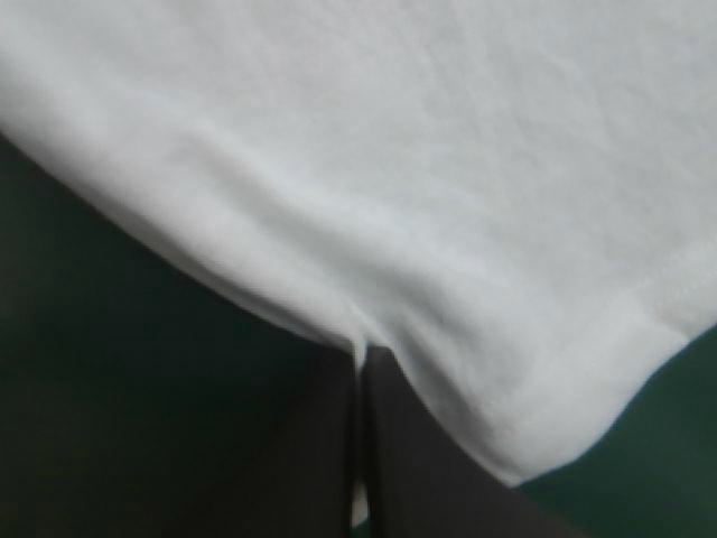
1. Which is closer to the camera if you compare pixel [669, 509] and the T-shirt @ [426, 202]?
The T-shirt @ [426, 202]
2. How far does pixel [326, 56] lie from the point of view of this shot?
10.4 centimeters
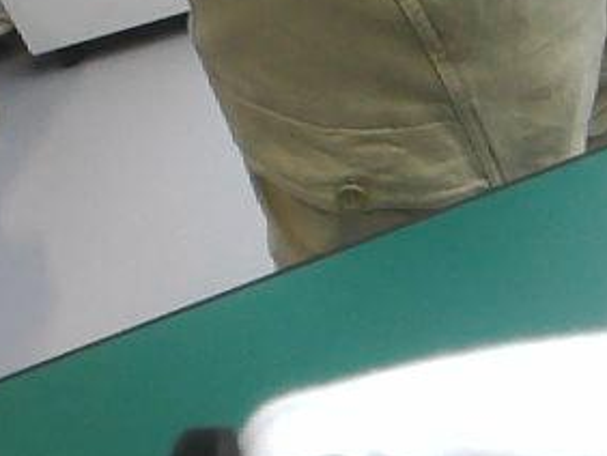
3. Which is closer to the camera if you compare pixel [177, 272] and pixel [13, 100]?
Pixel [177, 272]
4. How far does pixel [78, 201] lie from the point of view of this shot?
180.6 centimeters
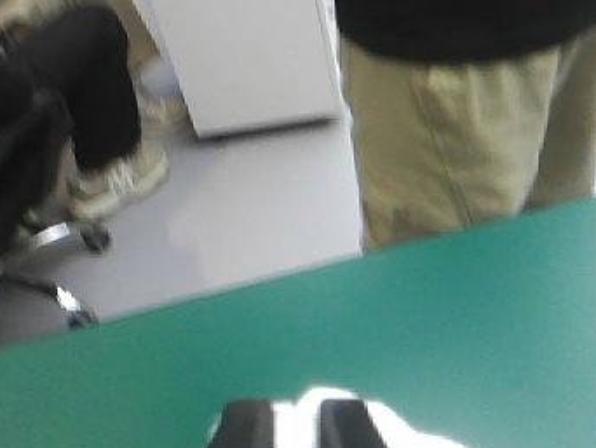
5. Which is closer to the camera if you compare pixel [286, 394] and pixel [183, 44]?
Pixel [286, 394]
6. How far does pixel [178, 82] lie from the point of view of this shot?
244.9 centimeters
